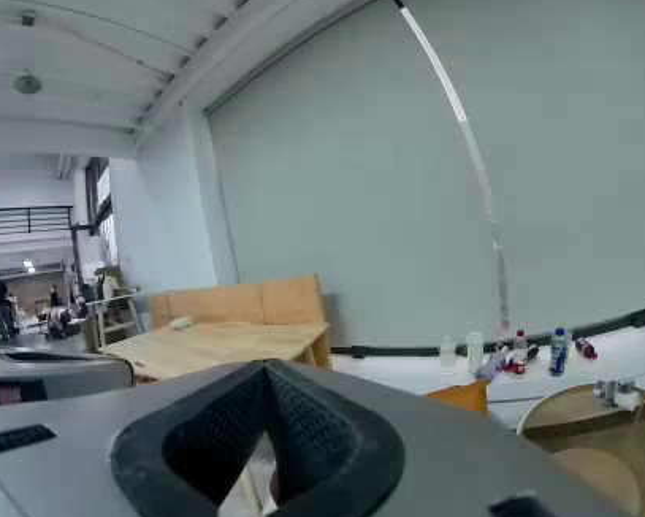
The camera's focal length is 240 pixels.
How far off is the spot at x=236, y=183 from whoever took this picture (meters)? Return JSON.
Answer: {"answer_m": 1.73}
Camera distance of the spot at x=427, y=317 (meters)? Return JSON.
Answer: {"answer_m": 1.29}
Pick the nearer of the spot at x=300, y=154 and the spot at x=137, y=179. Return JSON.
Answer: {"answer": "spot at x=300, y=154"}
is the spot at x=317, y=91 behind the spot at x=221, y=154 depth-wise
Return JSON.
Answer: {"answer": false}
depth of the spot at x=352, y=156
Use meters. Return JSON.
Answer: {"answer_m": 1.32}
